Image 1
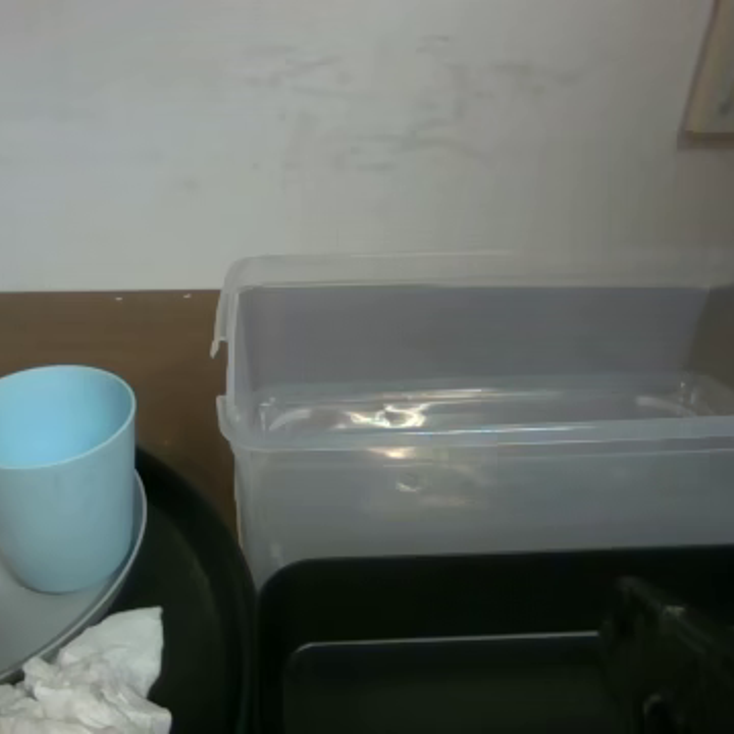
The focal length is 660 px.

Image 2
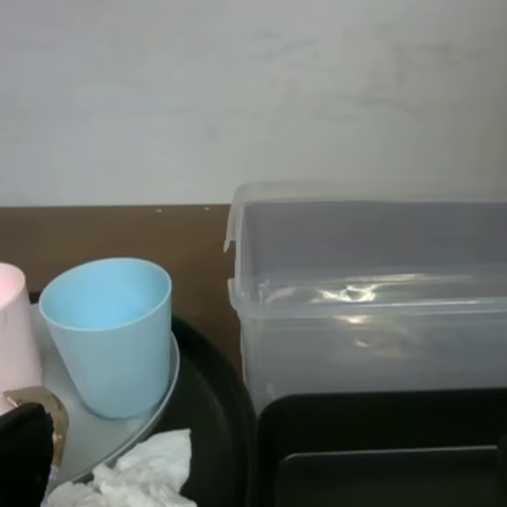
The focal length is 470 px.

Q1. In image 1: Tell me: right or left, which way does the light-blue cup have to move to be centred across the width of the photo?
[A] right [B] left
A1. [A]

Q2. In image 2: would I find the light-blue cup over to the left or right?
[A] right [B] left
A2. [B]

